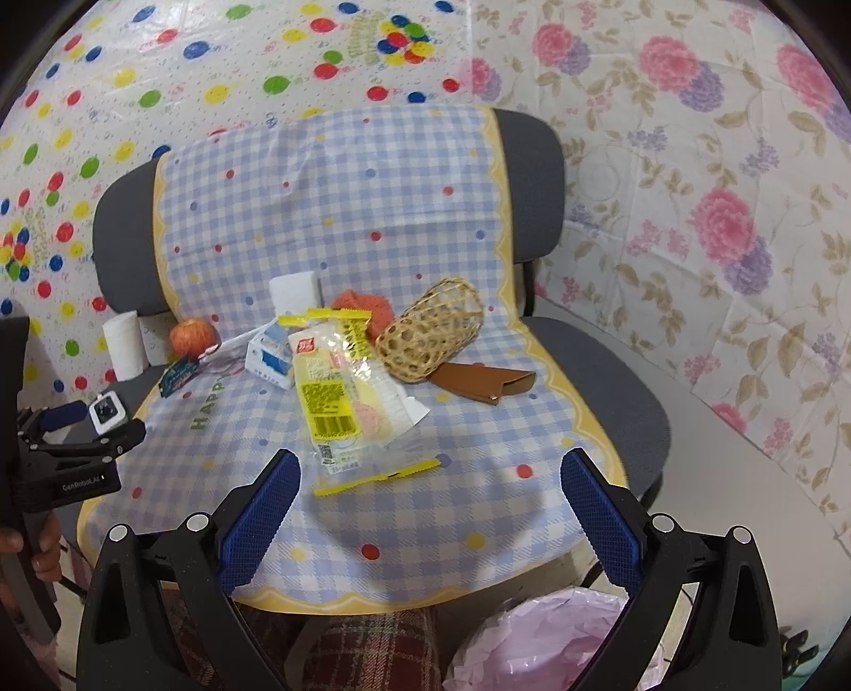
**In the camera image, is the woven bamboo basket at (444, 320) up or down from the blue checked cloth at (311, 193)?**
down

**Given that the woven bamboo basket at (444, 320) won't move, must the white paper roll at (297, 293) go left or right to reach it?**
right

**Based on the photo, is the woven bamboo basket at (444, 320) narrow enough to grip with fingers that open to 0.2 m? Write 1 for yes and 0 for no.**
1

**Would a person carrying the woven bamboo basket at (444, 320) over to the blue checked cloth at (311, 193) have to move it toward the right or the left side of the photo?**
left

